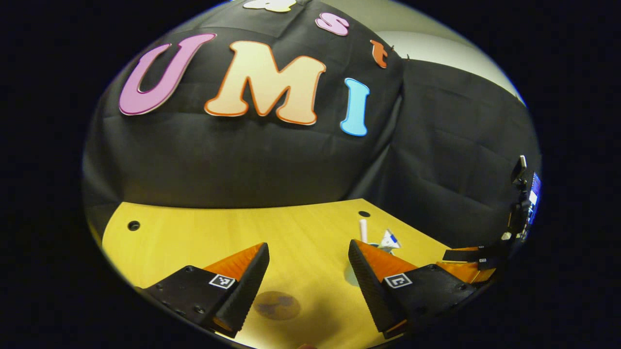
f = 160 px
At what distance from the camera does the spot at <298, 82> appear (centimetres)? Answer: 38.9
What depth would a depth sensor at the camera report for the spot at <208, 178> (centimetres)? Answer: 38.2
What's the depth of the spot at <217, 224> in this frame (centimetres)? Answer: 37.0
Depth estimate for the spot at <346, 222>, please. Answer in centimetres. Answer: 55.1
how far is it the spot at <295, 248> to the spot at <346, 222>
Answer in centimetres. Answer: 25.1
